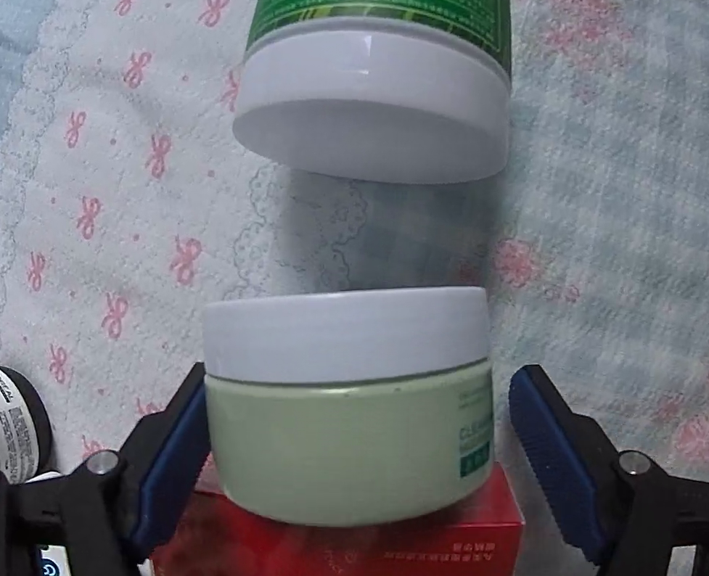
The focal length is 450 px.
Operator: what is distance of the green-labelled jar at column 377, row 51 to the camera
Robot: I'd estimate 3 inches.
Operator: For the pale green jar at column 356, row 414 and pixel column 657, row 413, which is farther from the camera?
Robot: Pixel column 657, row 413, it's more distant.
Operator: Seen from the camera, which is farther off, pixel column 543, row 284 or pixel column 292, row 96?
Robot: Pixel column 543, row 284, it's more distant.
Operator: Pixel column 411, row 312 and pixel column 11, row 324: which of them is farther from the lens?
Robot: Probably pixel column 11, row 324.
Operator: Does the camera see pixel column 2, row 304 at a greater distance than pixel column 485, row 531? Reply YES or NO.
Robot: YES
